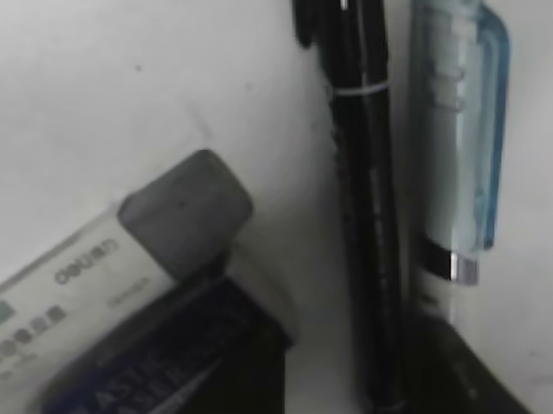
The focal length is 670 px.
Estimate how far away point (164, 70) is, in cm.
11.0
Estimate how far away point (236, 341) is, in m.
0.118
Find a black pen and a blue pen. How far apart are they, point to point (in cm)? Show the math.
Black pen: pixel (361, 230), depth ≈ 11.4 cm
Blue pen: pixel (456, 149), depth ≈ 11.3 cm
Gap across the image ≈ 2.1 cm
Depth gap = 11.4 − 11.3 = 0.1 cm
Distance = √(gap across the image² + depth gap²) = √(2.1² + 0.1²) = 2.1 cm
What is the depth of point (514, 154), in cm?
12.0
